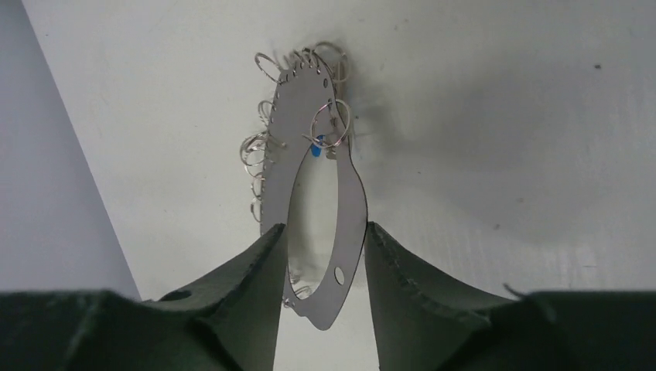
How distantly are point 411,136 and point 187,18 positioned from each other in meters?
0.21

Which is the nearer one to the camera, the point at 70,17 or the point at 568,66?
the point at 568,66

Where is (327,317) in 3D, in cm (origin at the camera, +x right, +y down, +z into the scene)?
(-0.1, 7.2, 18.6)

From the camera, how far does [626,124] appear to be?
0.370 ft

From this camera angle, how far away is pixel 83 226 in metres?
0.63

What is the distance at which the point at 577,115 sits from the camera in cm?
12.1

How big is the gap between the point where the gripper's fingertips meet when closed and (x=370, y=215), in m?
0.06

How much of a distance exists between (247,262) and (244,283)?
1.6 centimetres

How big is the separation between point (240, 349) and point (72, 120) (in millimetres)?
703

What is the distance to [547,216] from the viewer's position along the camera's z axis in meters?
0.14

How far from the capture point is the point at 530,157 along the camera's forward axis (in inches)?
5.31

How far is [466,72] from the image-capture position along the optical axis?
0.463 feet

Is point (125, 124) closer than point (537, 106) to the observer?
No

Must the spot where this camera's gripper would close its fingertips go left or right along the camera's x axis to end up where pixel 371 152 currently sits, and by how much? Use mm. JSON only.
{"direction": "right", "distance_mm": 25}

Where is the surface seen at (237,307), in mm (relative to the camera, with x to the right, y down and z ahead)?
(-18, 24, 66)

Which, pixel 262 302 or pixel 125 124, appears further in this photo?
pixel 125 124

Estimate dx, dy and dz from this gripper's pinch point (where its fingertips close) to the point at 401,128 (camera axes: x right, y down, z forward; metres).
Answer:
(0.038, -0.048, 0.020)

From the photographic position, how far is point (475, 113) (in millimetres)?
144

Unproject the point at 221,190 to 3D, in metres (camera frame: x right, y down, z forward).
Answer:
(-0.099, 0.002, 0.310)

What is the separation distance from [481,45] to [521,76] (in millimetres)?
20

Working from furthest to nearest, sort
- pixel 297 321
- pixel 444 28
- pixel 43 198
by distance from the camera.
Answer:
pixel 43 198
pixel 297 321
pixel 444 28

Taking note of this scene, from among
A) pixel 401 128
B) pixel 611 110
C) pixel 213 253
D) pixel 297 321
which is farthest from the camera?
pixel 213 253

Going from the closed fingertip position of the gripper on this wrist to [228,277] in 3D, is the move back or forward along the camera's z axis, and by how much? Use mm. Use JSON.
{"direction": "back", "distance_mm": 65}

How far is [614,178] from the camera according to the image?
119 millimetres

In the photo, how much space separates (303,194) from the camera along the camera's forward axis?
0.23m

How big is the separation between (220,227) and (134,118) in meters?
0.19

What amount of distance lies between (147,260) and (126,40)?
13.76 inches
